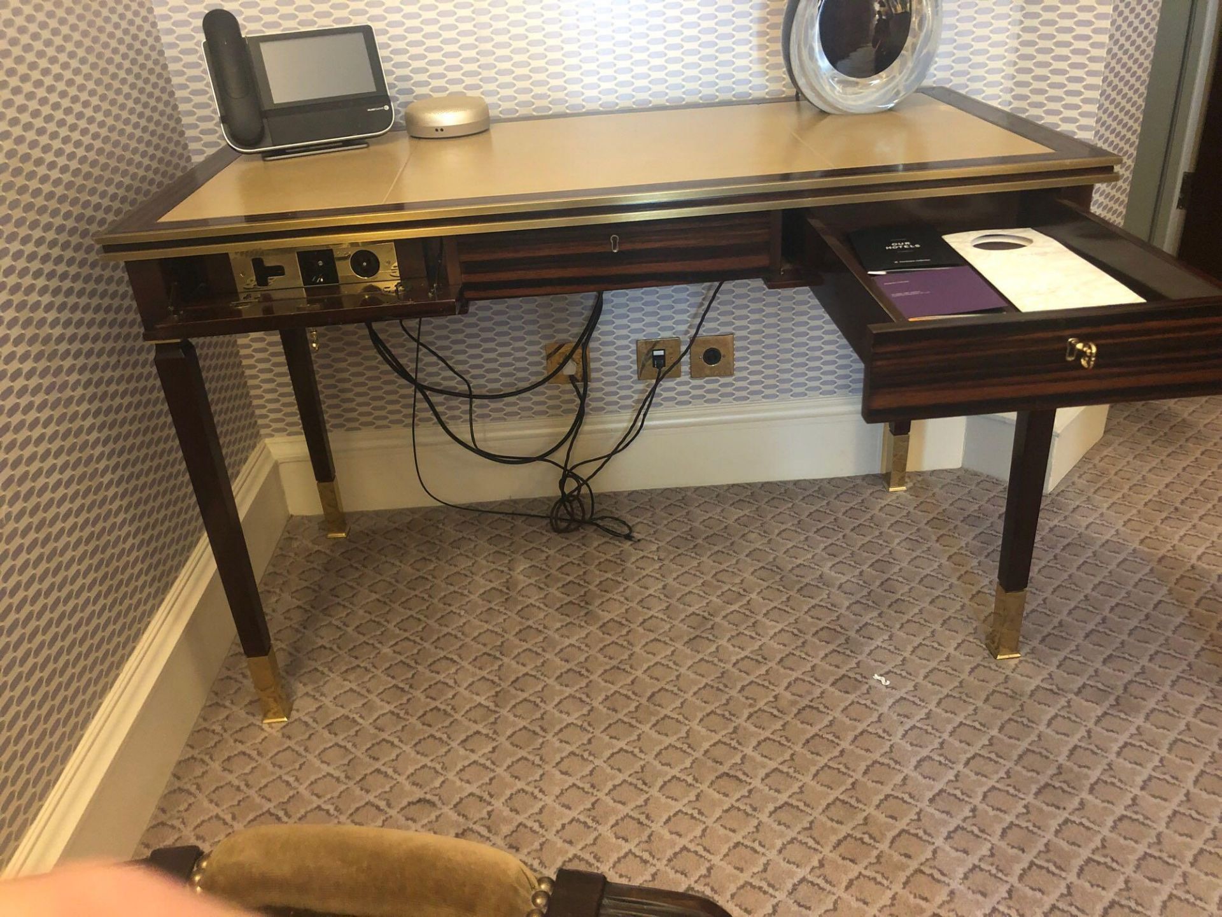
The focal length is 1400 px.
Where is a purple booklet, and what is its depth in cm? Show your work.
Location: (940, 292)
Endpoints: (879, 288), (1006, 301)
Apparent size = √((1006 − 879)² + (301 − 288)²) = 128 px
Real size ≈ 15.4 cm
Depth = focal length × real size ÷ apparent size = 1400 × 15.4 ÷ 128 = 168.4 cm
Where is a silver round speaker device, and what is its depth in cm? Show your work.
Location: (446, 116)
Endpoints: (403, 120), (488, 114)
Apparent size = √((488 − 403)² + (120 − 114)²) = 85 px
Real size ≈ 12.5 cm
Depth = focal length × real size ÷ apparent size = 1400 × 12.5 ÷ 85 = 205.9 cm
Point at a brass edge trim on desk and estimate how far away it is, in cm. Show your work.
Location: (608, 199)
Endpoints: (102, 242), (1114, 162)
Apparent size = √((1114 − 102)² + (242 − 162)²) = 1015 px
Real size ≈ 126.8 cm
Depth = focal length × real size ÷ apparent size = 1400 × 126.8 ÷ 1015 = 174.9 cm
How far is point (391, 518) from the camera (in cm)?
248.5
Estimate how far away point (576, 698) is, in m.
2.034
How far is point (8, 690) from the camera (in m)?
1.672
